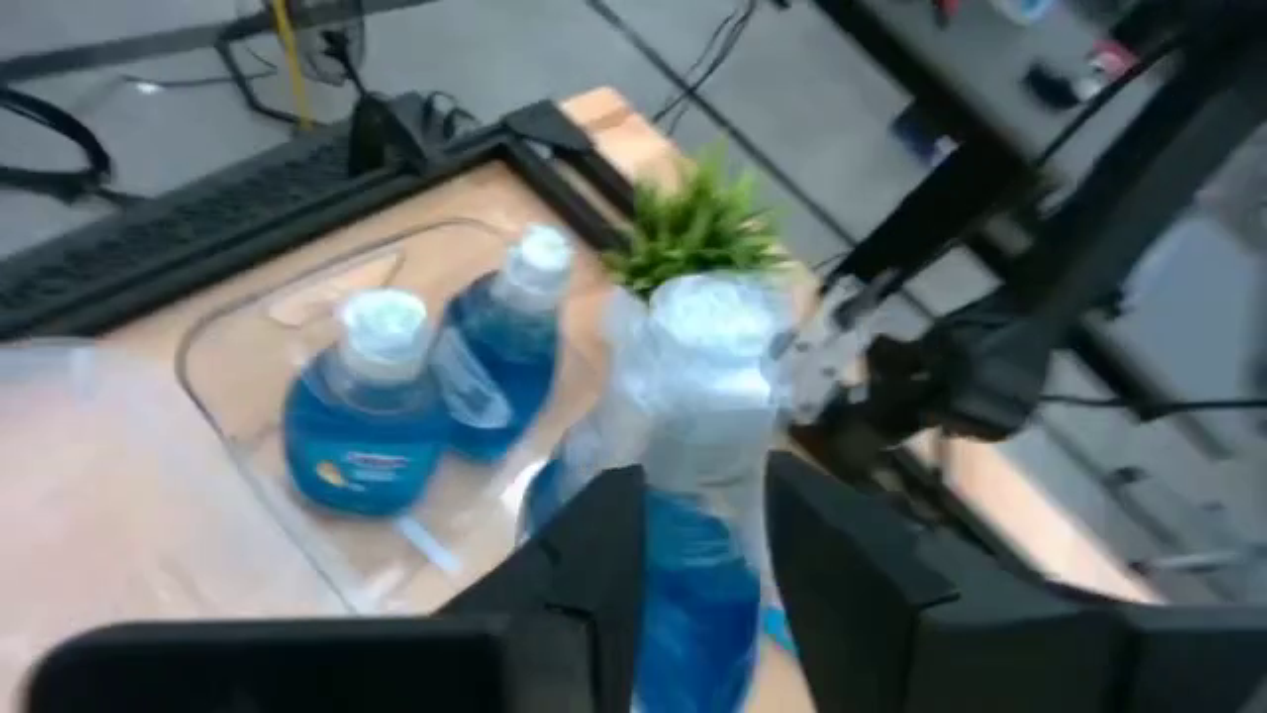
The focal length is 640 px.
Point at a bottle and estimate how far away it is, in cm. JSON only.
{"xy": [363, 418], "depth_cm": 26.3}
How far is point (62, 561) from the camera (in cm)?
28.5
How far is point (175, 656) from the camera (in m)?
0.036
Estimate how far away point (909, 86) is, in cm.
71.8
